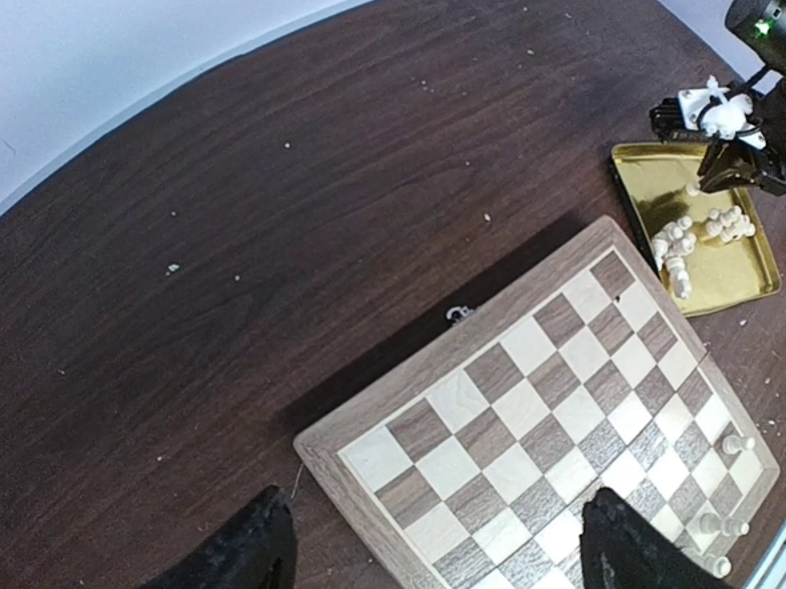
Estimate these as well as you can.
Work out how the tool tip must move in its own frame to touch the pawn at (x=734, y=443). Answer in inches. The gripper should go 9.6in to the right, 6.1in down and 6.1in forward.
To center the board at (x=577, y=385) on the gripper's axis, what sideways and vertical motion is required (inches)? You'd move 3.7in to the right and 3.8in down.
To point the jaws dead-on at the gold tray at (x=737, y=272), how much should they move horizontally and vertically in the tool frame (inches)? It's 11.9in to the right and 2.4in down.
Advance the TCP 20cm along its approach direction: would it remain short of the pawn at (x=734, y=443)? No
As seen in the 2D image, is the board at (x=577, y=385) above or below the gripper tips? The board at (x=577, y=385) appears above the gripper tips in the 2D image.
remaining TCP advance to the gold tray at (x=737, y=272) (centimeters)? That'd be 29.4cm.
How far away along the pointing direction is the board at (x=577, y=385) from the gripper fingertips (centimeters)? Estimated 17.5cm.
